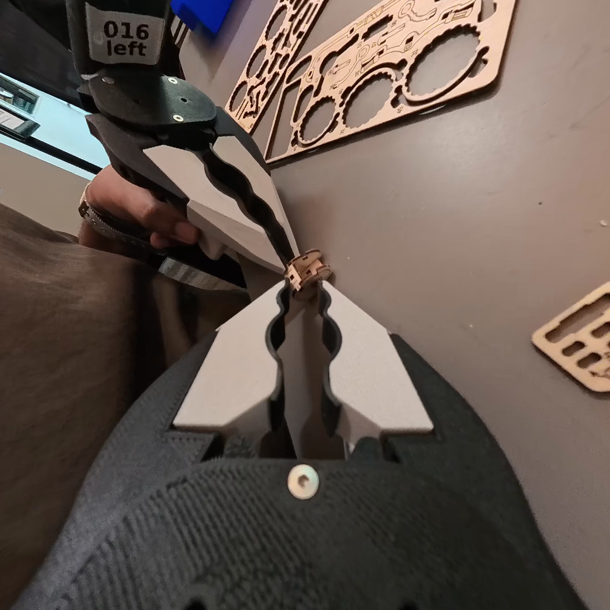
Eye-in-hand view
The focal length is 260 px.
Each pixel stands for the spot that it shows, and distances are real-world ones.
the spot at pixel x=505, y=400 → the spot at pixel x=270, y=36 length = 37 cm.
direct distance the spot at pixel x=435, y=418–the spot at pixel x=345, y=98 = 20 cm.
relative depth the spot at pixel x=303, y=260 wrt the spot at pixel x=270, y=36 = -11 cm.
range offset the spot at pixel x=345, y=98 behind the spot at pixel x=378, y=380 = 10 cm.
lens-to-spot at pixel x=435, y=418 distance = 7 cm.
